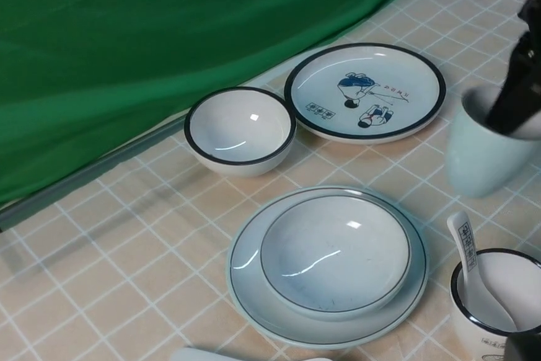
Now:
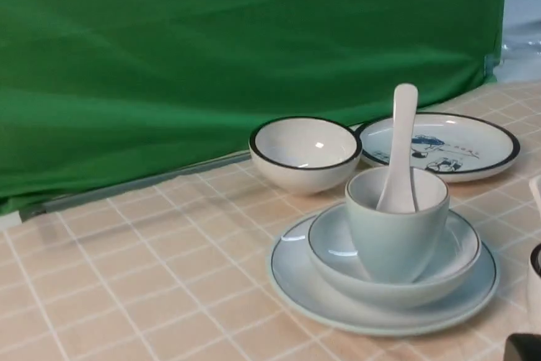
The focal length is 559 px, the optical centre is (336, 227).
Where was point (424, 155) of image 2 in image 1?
[356, 104]
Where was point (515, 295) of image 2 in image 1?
[442, 277]
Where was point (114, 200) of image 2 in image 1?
[63, 205]
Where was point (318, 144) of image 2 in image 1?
[253, 116]
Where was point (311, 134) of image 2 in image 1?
[244, 107]
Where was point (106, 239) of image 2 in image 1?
[69, 258]
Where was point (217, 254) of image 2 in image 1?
[178, 264]
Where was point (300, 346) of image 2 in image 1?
out of view
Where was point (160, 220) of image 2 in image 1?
[115, 226]
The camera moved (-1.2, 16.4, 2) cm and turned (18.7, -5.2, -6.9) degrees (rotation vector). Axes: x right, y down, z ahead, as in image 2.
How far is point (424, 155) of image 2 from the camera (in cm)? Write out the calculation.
Same point in image 1: (356, 104)
Lens distortion: small
With the camera's turn undone = (356, 104) rotated by (-18.7, 5.2, 6.9) degrees = (410, 294)
Shift in y = 294 − 155 = 139 px
Pixels from centre = 294 − 227 = 67 px
Depth = (focal length × move down − pixels from centre × move ahead) / shift = (559 × 16.4 − 67 × 2) / 139 = (9167.6 − 134) / 139 = 9033.6 / 139 = 65.0 cm
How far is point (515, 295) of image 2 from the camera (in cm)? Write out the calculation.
Same point in image 1: (442, 277)
Lens distortion: small
With the camera's turn undone = (442, 277) rotated by (-18.7, 5.2, 6.9) degrees = (489, 495)
Shift in y = 495 − 295 = 200 px
Pixels from centre = 495 − 227 = 268 px
Depth = (focal length × move down − pixels from centre × move ahead) / shift = (559 × 16.4 − 268 × 2) / 200 = (9167.6 − 536) / 200 = 8631.6 / 200 = 43.2 cm
